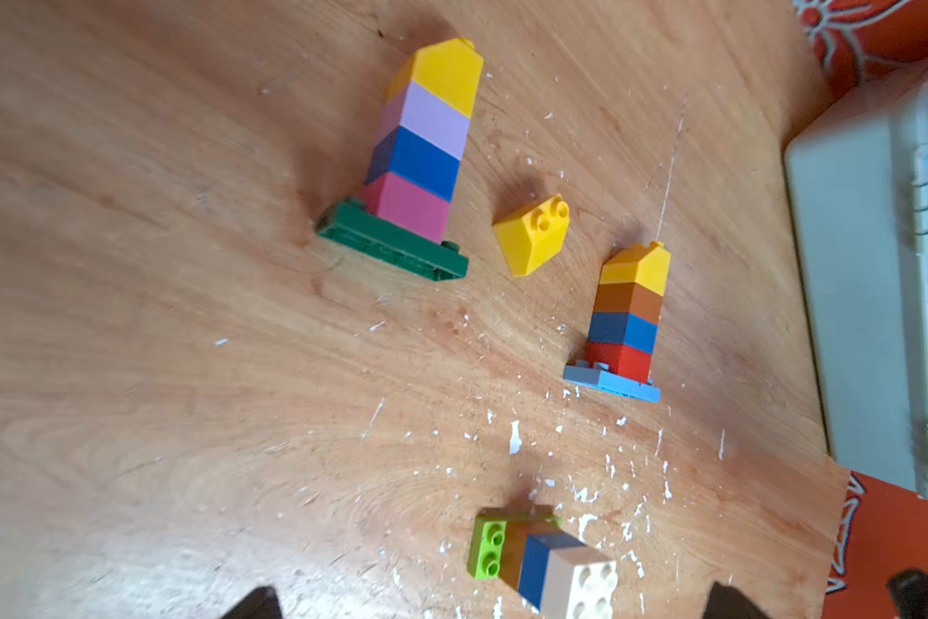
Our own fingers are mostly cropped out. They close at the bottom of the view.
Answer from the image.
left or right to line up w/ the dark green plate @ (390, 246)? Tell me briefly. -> Looks like left.
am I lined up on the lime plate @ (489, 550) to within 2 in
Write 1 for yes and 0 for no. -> 0
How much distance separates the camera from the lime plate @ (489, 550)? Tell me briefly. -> 10.1 in, roughly.
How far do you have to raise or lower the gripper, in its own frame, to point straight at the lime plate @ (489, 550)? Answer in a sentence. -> In the gripper's own frame, the vertical correction needed to align with the lime plate @ (489, 550) is 4.8 in down.
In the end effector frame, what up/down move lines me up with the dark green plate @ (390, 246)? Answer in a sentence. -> Go 1.7 in up.
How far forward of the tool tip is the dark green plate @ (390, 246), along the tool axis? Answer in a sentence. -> The dark green plate @ (390, 246) is 4.9 in ahead.
